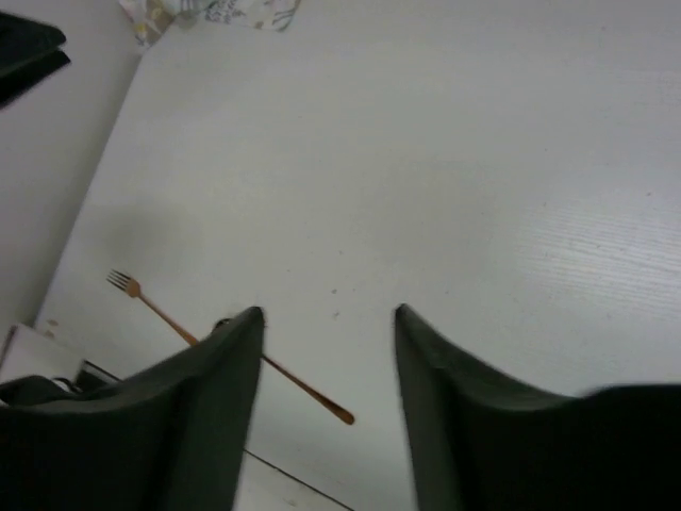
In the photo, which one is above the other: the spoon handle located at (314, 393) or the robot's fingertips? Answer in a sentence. In the photo, the robot's fingertips are above the spoon handle located at (314, 393).
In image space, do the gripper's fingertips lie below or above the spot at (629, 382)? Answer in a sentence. The gripper's fingertips appear above the spot at (629, 382) in the shot.
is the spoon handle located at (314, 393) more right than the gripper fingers no
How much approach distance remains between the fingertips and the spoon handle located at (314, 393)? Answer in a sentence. Along the gripper's pointing direction, the spoon handle located at (314, 393) lies ahead of the fingertips by 0.102 metres.
